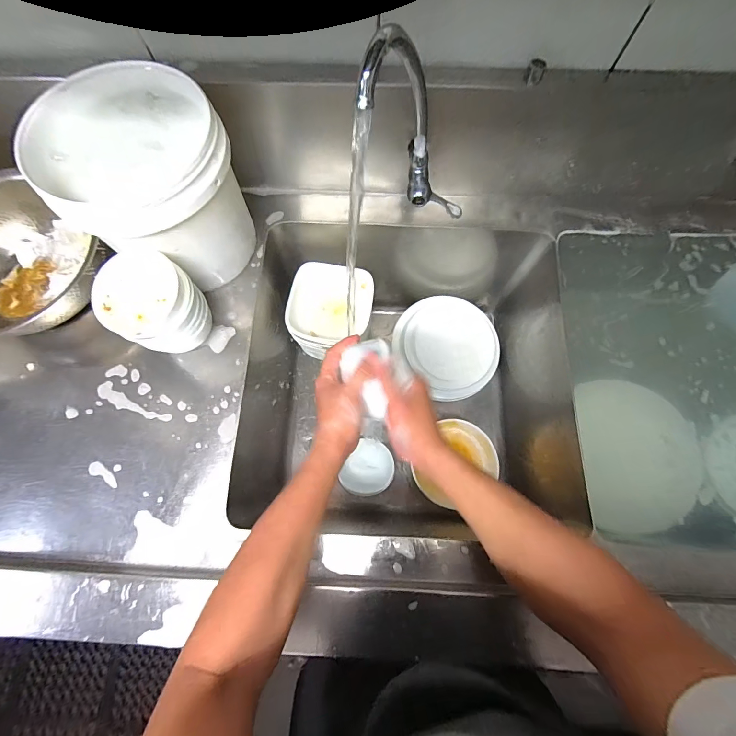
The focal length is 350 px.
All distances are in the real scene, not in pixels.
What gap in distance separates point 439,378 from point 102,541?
0.599 m

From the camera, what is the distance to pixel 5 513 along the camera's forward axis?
1.536ft

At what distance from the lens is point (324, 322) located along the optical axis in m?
0.686

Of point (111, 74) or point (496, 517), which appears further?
point (111, 74)

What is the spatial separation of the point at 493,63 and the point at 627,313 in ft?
1.324

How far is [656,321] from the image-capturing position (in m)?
0.545

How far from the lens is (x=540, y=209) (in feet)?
1.938

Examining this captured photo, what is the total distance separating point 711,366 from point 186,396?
779 millimetres

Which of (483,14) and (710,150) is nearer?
(483,14)

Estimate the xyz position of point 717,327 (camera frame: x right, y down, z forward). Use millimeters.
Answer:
(547, -63, 553)

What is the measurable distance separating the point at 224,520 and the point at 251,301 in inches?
12.70

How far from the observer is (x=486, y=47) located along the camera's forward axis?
44.3 centimetres

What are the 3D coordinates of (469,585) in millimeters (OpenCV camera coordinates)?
(124, 265, 430)

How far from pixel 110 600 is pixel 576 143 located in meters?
0.870

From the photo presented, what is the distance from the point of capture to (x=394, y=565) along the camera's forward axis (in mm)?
449

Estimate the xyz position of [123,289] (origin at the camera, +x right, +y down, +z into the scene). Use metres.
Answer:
(-0.315, -0.101, 0.454)

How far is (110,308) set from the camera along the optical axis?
44.3cm

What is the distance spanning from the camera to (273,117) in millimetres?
585

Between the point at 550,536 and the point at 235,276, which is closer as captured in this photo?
the point at 550,536

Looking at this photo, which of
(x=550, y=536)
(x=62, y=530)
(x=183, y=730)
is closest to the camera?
(x=183, y=730)

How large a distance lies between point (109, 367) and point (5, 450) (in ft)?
0.563

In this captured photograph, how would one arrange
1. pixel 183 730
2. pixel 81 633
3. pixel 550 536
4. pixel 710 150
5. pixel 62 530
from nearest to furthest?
pixel 183 730, pixel 550 536, pixel 81 633, pixel 62 530, pixel 710 150

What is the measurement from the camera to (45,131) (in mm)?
411
